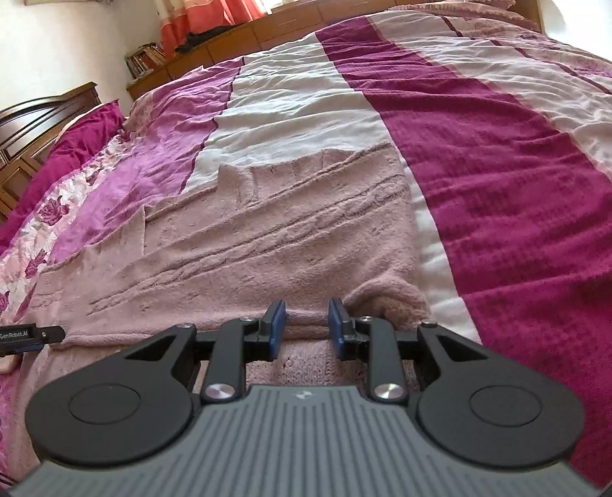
The additional distance from the camera to point (x=487, y=34), beyond the striped bedspread located at (x=497, y=161), is 33.2 centimeters.
The z-distance from the camera to the dusty-pink knitted cardigan located at (x=245, y=245) is 22.4 centimeters.
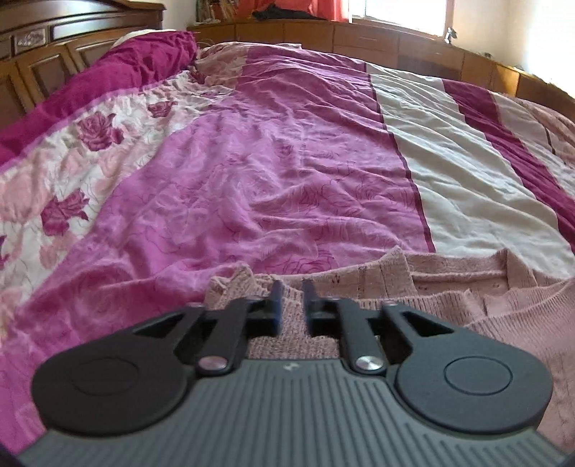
The additional distance from the camera to the wooden ledge located at (x=359, y=36), beyond the bedspread located at (x=287, y=161), is 131.2 centimeters.
The z-distance from the camera to point (x=126, y=216) is 29.0 centimeters.
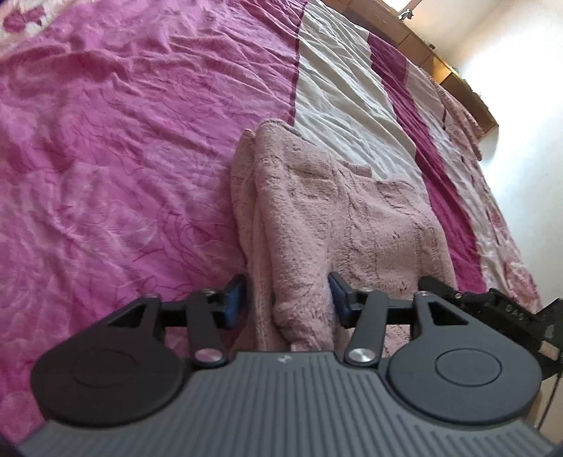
The additional distance from the camera to point (x=235, y=88), beyond the small fuzzy pale-pink knit garment located at (x=338, y=211), is 11.2 centimeters.
The z-distance from the camera to the wooden shelf located at (x=440, y=63) is 186.7 centimeters.
